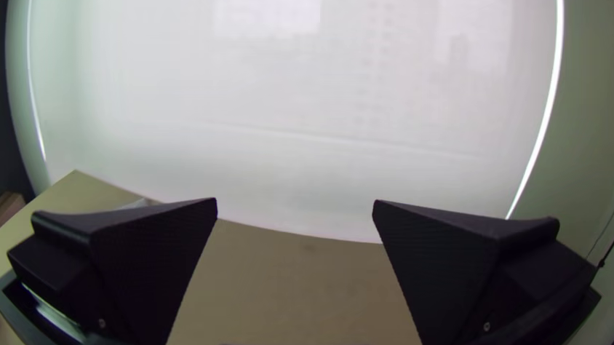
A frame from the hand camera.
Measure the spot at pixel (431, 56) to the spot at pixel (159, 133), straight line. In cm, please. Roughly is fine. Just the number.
64
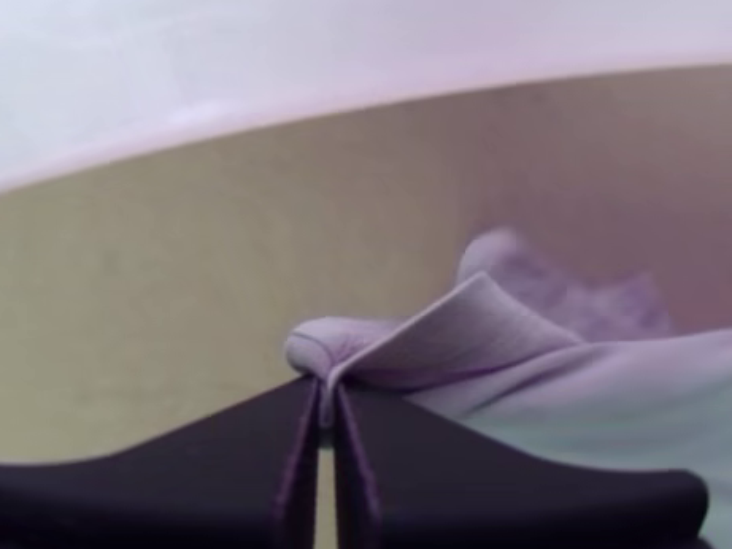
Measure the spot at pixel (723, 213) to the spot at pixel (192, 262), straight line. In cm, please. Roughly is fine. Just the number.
37
